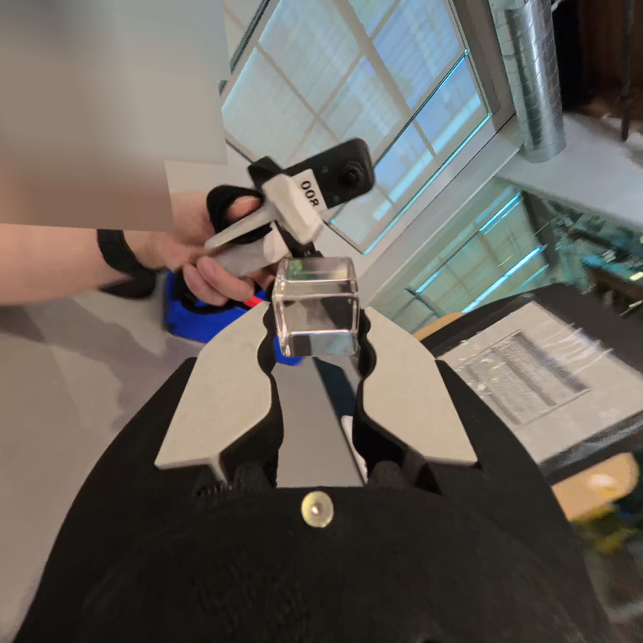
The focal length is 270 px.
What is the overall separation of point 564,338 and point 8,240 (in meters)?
0.71

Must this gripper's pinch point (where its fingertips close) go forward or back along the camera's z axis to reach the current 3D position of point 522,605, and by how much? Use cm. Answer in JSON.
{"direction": "back", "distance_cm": 10.6}

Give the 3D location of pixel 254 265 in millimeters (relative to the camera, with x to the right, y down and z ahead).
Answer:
(-51, -42, 202)

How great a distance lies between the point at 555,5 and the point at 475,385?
10.530 feet

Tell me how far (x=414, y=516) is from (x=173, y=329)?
462 mm

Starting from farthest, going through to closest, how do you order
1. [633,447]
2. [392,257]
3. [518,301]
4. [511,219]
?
1. [511,219]
2. [392,257]
3. [518,301]
4. [633,447]

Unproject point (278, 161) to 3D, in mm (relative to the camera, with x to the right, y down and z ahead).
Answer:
(-421, -1578, 2661)

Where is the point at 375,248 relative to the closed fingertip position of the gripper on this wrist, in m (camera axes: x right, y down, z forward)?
(0.740, -0.982, 3.518)

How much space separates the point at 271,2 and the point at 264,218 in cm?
296.0

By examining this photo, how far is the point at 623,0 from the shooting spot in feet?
6.63

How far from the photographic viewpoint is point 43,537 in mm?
211

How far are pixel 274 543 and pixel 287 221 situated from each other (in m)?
0.11

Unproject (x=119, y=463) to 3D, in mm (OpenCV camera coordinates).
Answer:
(-46, 32, 61)

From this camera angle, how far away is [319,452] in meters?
0.47

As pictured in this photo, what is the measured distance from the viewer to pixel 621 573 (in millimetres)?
3179

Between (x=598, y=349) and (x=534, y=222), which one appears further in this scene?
(x=534, y=222)

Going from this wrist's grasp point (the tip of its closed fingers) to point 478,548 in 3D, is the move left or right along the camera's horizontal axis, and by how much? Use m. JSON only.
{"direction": "right", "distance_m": 0.028}

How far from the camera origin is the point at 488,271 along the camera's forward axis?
487.5 cm

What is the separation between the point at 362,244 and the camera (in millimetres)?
3623

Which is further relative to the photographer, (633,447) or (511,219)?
(511,219)

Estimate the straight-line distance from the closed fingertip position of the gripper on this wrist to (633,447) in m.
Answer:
0.47

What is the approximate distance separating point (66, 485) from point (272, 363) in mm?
275

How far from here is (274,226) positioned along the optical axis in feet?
0.66

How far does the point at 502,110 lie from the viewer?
117.03 inches

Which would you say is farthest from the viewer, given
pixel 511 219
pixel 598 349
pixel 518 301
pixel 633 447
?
pixel 511 219

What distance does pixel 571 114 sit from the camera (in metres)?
2.72

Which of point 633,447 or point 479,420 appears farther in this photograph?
point 633,447
